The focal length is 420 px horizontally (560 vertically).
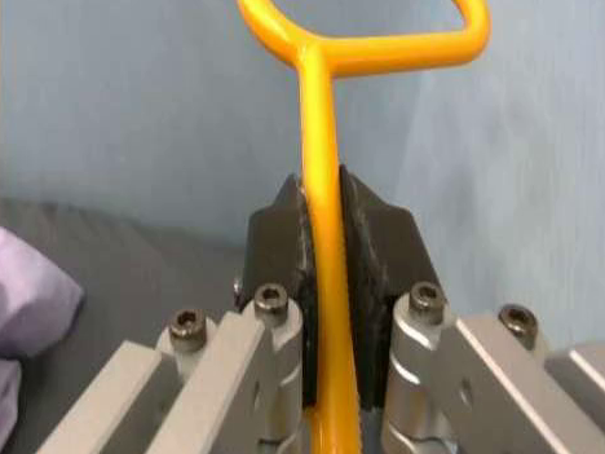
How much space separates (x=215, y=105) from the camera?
455mm

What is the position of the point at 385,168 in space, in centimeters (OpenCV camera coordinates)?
(8.7, -4.6, 44.5)

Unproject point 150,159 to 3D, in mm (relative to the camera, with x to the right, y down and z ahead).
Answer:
(-184, -61, 495)

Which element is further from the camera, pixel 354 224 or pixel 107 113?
pixel 107 113

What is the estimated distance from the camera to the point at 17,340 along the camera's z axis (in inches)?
14.53

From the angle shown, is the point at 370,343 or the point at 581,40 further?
the point at 581,40

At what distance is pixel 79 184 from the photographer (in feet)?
1.72

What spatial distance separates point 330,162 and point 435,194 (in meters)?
0.23

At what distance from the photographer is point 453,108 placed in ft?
1.06

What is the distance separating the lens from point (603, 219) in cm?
20.6

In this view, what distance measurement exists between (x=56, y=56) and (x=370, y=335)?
490mm

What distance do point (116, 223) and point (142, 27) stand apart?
201 millimetres

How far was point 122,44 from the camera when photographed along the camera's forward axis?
0.44 metres

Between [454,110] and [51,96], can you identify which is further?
[51,96]

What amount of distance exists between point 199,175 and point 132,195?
98mm

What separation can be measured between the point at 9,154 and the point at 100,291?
214mm

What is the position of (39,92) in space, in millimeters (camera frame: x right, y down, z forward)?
(-313, -120, 476)

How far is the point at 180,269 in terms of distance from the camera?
0.49 m

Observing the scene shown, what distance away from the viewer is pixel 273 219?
10.9 centimetres

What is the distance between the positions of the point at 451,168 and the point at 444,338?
0.25 meters

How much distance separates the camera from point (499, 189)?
25.5 centimetres

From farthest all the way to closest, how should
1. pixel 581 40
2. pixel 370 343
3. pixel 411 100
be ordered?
pixel 411 100 → pixel 581 40 → pixel 370 343

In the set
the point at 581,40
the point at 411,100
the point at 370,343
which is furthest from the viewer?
the point at 411,100
